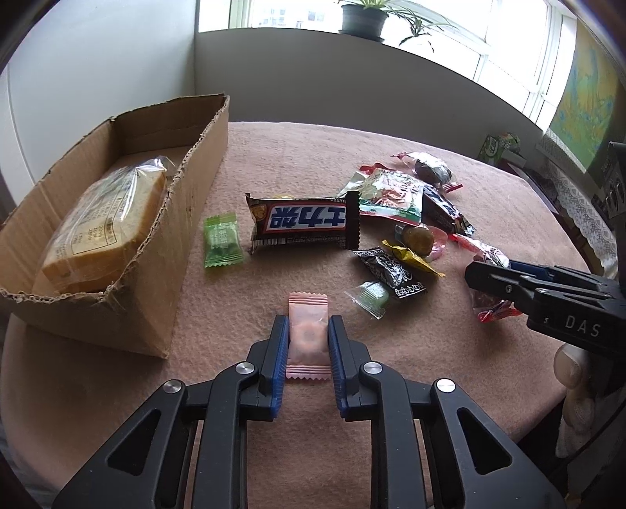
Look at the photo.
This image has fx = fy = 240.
**What's the distance from my viewpoint to the pink tablecloth @ (297, 164)?
1) 15.2 centimetres
2) 23.1 centimetres
3) 35.2 centimetres**
2

**depth from camera for the pink candy packet @ (308, 333)
1) 5.0 centimetres
2) 11.4 centimetres
3) 17.2 centimetres
4) 7.5 centimetres**
2

**What is the distance between the camera and the surface at (320, 417)?
1) 16.4 centimetres
2) 9.3 centimetres**
2

**From where this photo was taken, how far away is the wrapped yellow cake @ (105, 223)?
1) 2.9 centimetres
2) 9.8 centimetres
3) 4.3 centimetres
4) 6.5 centimetres**
2

**Tell me how far into the scene the green candy @ (221, 244) sits, measured from the camera.
1) 29.3 centimetres
2) 59.6 centimetres
3) 14.4 centimetres**
3

**What depth would a depth sensor at the camera report for the cardboard box @ (187, 203)?
1) 12.0 centimetres
2) 6.7 centimetres**
1

**the surface at (470, 292) further from lens than the surface at (357, 345)
1) No
2) Yes**
2

**Estimate the distance from the camera to the surface at (138, 371).
1) 9.2 centimetres
2) 5.5 centimetres**
1

